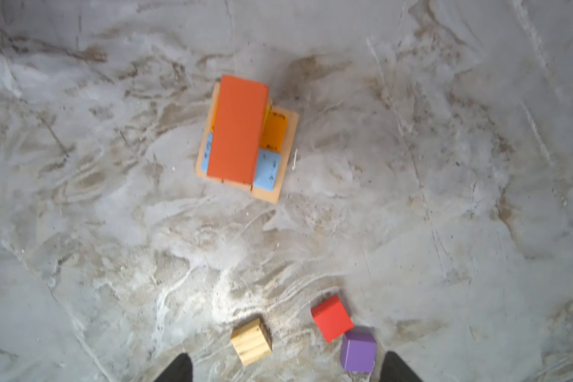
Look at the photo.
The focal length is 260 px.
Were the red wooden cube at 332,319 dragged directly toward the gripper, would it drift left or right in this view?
left
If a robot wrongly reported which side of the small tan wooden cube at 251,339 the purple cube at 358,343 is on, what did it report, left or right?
left
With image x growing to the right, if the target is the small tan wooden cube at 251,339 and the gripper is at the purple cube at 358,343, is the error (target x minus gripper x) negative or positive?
negative
